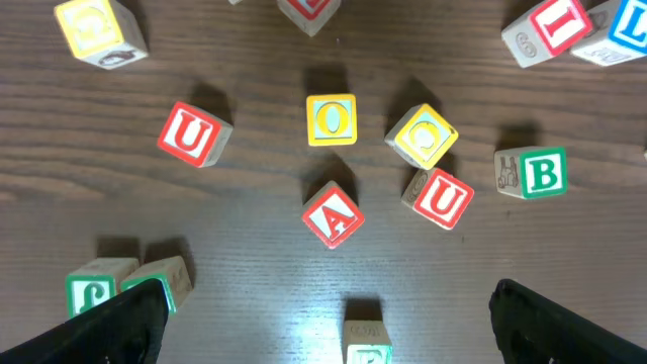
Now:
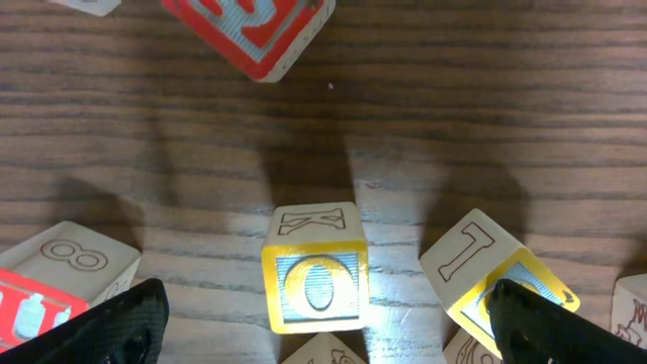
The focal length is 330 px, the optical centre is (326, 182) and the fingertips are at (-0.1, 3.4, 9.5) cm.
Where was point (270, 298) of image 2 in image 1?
[309, 125]
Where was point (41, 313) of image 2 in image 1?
[198, 129]
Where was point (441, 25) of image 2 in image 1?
[390, 14]
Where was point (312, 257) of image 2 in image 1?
[330, 103]
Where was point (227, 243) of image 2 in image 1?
[281, 123]
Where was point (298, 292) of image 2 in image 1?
[323, 122]
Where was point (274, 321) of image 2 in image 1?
[311, 138]
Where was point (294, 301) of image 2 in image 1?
[321, 127]
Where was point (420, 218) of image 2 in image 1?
[384, 112]
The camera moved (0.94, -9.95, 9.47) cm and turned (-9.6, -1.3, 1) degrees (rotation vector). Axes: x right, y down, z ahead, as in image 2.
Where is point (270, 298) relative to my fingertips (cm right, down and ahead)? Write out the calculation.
In image 1: (309, 125)
Lens distortion: small
Corrected for the turn = (309, 125) rotated by (9.6, 1.3, -1) degrees = (314, 66)
Parallax in y = 66 - 298 = -232 px
Pixels from centre = 66 - 182 = -116 px
Depth = (focal length × move down - pixels from centre × move ahead) / parallax = (330 × (-9.95) - (-116) × 9.47) / (-232) = (-3283.5 - (-1098.52)) / (-232) = -2184.98 / (-232) = 9.4 cm
Right of the camera = (x - centre x) × depth / focal length = (270 - 326) × 9.4 / 330 = -1.6 cm
Down from the camera = (y - centre y) × depth / focal length = (298 - 182) × 9.4 / 330 = 3.3 cm
From the fingertips = (right, down, depth) - fingertips = (-1.6, 3.3, 9.4) - (-0.1, 3.4, 9.5) = (-1.5, -0.1, -0.1) cm
If I closed now, would that point be between the fingertips? yes
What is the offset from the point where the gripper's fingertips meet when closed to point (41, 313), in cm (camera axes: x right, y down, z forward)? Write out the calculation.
In image 1: (198, 129)
Lens distortion: small
Corrected for the turn = (198, 129) rotated by (9.6, 1.3, -1) degrees = (200, 73)
Parallax in y = 73 - 313 = -240 px
Pixels from centre = 73 - 182 = -109 px
Depth = (focal length × move down - pixels from centre × move ahead) / parallax = (330 × (-9.95) - (-109) × 9.47) / (-240) = (-3283.5 - (-1032.23)) / (-240) = -2251.27 / (-240) = 9.4 cm
Right of the camera = (x - centre x) × depth / focal length = (41 - 326) × 9.4 / 330 = -8.1 cm
Down from the camera = (y - centre y) × depth / focal length = (313 - 182) × 9.4 / 330 = 3.7 cm
From the fingertips = (right, down, depth) - fingertips = (-8.1, 3.7, 9.4) - (-0.1, 3.4, 9.5) = (-8.0, 0.3, -0.1) cm
If I closed now, would that point be between the fingertips? no
